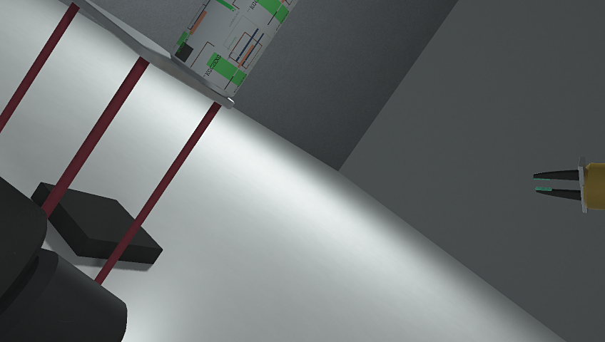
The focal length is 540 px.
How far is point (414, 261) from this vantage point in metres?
2.585

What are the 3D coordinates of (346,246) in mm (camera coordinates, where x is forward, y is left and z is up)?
(1720, -140, -240)

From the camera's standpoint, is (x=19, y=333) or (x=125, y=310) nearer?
(x=19, y=333)

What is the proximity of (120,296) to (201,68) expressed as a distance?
0.850ft

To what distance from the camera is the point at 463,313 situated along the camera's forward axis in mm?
1999

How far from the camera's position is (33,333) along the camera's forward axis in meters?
0.195

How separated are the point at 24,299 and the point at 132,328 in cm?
33.8

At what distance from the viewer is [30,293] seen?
0.643 ft

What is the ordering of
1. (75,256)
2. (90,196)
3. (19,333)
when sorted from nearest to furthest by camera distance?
(19,333), (75,256), (90,196)

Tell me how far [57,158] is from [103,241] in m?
0.274

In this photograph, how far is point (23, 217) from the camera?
21.0cm

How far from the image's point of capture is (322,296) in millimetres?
1016

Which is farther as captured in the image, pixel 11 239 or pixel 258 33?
pixel 258 33

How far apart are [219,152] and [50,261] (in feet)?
5.319

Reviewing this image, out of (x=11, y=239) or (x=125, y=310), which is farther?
(x=125, y=310)

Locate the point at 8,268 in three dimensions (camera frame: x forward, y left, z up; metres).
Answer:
(0.197, 0.108, -0.036)

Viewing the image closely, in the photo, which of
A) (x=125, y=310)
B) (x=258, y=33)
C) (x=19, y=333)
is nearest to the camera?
(x=19, y=333)

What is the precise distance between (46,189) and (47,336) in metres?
0.463

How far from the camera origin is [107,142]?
105.1 centimetres

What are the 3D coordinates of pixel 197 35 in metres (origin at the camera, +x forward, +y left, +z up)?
(0.445, 0.086, 0.112)

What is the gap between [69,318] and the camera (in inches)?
8.01

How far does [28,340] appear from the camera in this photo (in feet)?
0.640

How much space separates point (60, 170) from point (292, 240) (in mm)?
643
